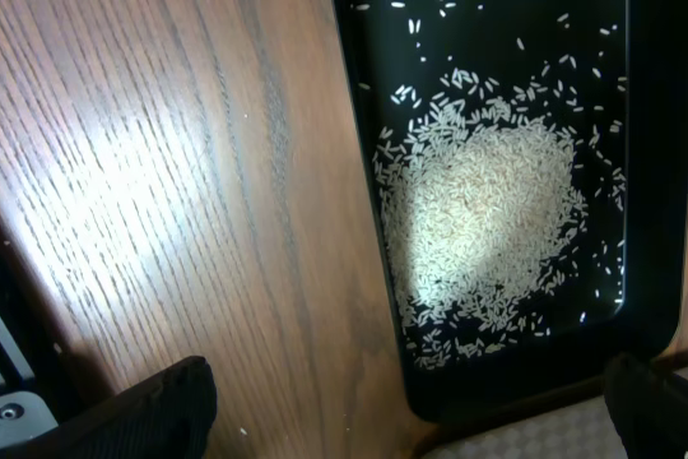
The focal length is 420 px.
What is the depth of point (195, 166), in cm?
21.8
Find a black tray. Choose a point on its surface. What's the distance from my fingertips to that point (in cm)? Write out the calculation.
Where the fingertips would meet: at (403, 377), depth ~ 9.5 cm
Black tray: at (459, 390), depth ~ 28.2 cm
Ahead = object depth - fingertip depth = 28.2 - 9.5 = 18.7 cm
Right of the fingertips ~ 3.6 cm
Down from the fingertips ~ 7.5 cm
Distance = sqrt(ahead**2 + right**2 + down**2) = sqrt(18.7**2 + 3.6**2 + 7.5**2) = 20.5 cm
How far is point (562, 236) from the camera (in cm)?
27.7
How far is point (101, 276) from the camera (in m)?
0.22
